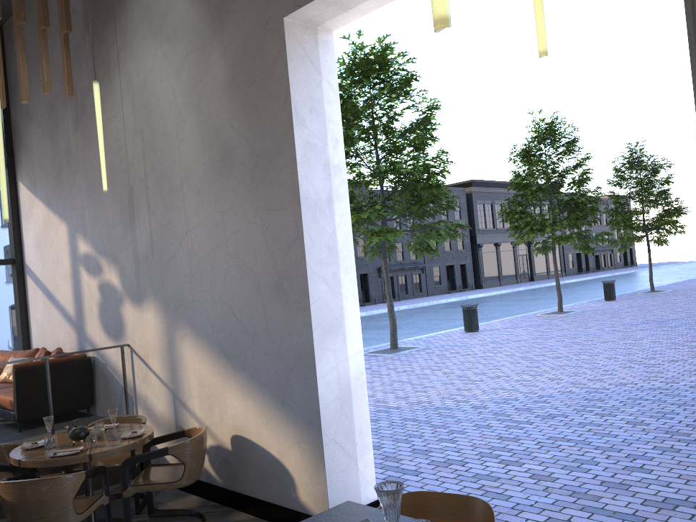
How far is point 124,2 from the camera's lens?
6433mm

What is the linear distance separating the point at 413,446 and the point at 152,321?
312 centimetres

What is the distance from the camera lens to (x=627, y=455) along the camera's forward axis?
605 centimetres

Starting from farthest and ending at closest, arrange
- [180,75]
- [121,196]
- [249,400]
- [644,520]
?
[121,196] → [180,75] → [249,400] → [644,520]

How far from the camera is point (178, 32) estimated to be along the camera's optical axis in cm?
571

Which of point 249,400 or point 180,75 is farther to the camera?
point 180,75

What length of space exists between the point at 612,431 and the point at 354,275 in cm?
384

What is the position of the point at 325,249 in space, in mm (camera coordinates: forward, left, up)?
(4769, 170, 89)

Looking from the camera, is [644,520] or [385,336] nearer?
[644,520]

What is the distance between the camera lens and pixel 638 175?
27110 mm

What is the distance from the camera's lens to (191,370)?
5.87m

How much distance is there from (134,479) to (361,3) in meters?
4.05

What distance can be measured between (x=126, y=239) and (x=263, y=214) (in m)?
2.40

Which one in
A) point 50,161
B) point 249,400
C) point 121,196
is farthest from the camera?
point 50,161

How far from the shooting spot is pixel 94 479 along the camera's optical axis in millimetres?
6349

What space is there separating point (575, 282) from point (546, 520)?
1670 inches

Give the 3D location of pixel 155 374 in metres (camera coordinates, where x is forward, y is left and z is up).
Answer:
(6.37, 1.92, -1.13)

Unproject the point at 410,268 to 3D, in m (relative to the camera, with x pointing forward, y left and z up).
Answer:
(41.11, -4.05, -0.49)

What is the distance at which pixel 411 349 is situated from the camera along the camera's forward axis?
1538cm

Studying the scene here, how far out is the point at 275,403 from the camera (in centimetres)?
498

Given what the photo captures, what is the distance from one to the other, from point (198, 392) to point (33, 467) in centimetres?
149

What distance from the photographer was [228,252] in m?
5.34

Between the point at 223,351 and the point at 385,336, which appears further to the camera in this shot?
the point at 385,336
